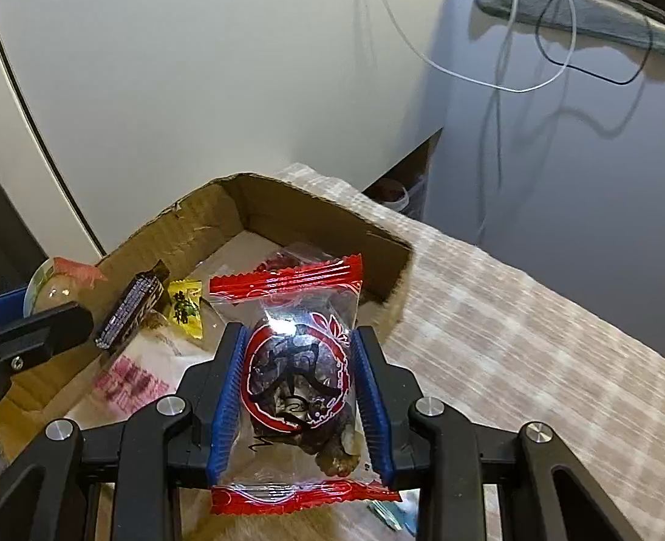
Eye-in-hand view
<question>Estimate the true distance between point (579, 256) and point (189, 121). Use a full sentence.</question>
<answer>The direct distance between point (579, 256) and point (189, 121) works out to 70.5 centimeters.</answer>
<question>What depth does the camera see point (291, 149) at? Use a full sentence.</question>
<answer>Measured from the camera, point (291, 149) is 39.2 centimeters away.</answer>
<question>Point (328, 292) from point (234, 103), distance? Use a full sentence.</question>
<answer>Point (234, 103) lies at a distance from point (328, 292) of about 25.1 centimeters.</answer>
